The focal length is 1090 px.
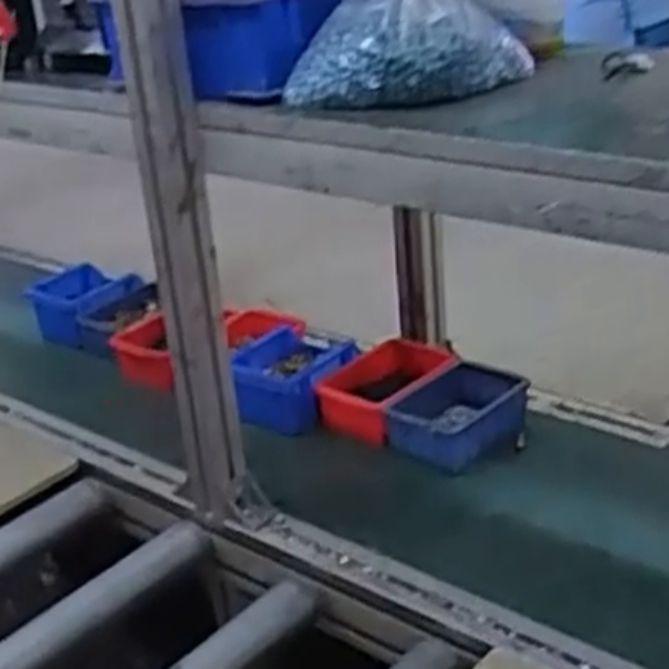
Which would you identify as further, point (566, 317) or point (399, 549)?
point (566, 317)

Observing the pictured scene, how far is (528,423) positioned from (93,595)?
19.04 inches

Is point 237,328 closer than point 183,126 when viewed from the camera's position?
No

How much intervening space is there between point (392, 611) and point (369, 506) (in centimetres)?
14.1

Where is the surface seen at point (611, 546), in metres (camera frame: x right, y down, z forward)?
(0.252, 0.193, 0.997)

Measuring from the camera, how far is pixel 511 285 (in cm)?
163.3

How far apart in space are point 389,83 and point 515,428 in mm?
450

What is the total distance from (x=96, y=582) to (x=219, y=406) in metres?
0.207

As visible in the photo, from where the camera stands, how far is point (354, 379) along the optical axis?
1.223 metres

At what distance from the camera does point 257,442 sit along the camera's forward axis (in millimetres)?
1196

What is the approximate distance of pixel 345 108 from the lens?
84.8cm

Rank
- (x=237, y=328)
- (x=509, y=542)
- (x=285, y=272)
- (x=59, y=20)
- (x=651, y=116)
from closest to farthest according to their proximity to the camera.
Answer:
(x=651, y=116)
(x=509, y=542)
(x=59, y=20)
(x=237, y=328)
(x=285, y=272)

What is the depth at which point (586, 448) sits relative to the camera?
1130mm

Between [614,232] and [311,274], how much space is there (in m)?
0.896

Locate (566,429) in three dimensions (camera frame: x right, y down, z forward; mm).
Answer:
(247, 102, 1165)

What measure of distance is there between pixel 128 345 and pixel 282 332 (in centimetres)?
19.1

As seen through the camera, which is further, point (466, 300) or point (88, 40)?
point (466, 300)

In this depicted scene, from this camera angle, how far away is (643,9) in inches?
93.32

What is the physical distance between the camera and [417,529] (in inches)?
39.87

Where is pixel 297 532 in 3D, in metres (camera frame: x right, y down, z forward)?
(-0.035, 0.187, 1.024)

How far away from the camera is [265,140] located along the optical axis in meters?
0.880

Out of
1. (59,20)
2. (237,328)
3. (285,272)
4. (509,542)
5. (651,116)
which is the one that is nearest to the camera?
(651,116)

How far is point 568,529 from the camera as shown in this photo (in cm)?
101.0
